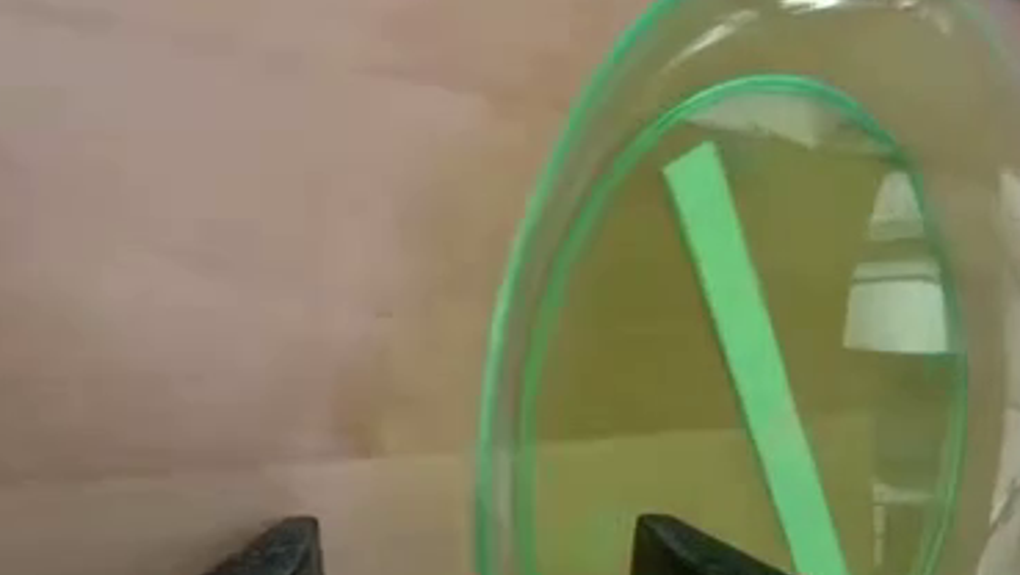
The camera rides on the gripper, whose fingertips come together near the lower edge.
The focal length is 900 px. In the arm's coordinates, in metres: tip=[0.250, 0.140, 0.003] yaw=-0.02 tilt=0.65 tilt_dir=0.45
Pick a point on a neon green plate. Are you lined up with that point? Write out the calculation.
Neon green plate: at (783, 369)
Spot straight below the gripper: (422, 551)
Error right in the image ≈ 0.079 m
Error up in the image ≈ 0.024 m
Image right, in the arm's axes = (cos(yaw), sin(yaw)) = (cos(-0.02), sin(-0.02)) = (1.000, -0.020)
Image up, in the arm's axes = (-sin(yaw), cos(yaw)) = (0.020, 1.000)
Move = error right × image right + error up × image up = 0.079 × (1.000, -0.020) + 0.024 × (0.020, 1.000) = (0.079, 0.022) m
Goal = tip + move = (0.250, 0.140) + (0.079, 0.022) = (0.329, 0.162) m
Length of the move = √(0.079² + 0.022²) = 0.082 m
Lined up (within 0.02 m)? 0.082 ≥ 0.02, so no
